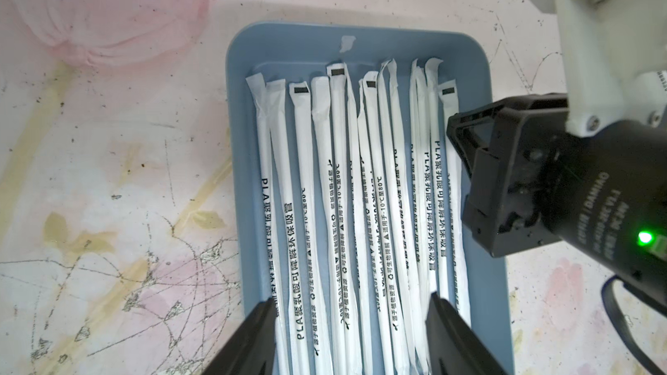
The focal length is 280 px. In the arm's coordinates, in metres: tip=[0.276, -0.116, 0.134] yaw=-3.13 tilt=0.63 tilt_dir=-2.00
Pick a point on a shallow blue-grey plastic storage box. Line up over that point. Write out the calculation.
Shallow blue-grey plastic storage box: pixel (290, 51)
Going straight down, the gripper lands at: (309, 250)
Error right in the image ~ -0.016 m
Error up in the image ~ 0.130 m
Image right, in the arm's axes = (cos(yaw), sin(yaw)) = (cos(-3.13), sin(-3.13)) = (-1.000, -0.012)
Image up, in the arm's axes = (-sin(yaw), cos(yaw)) = (0.012, -1.000)
Move = error right * image right + error up * image up = -0.016 * (-1.000, -0.012) + 0.130 * (0.012, -1.000) = (0.018, -0.130) m
New position = tip + move = (0.276, -0.116) + (0.018, -0.130) = (0.294, -0.246) m
Length of the move = sqrt(0.018**2 + (-0.130)**2) = 0.131 m
Lined up already (within 0.02 m)? 0.131 >= 0.02, so no
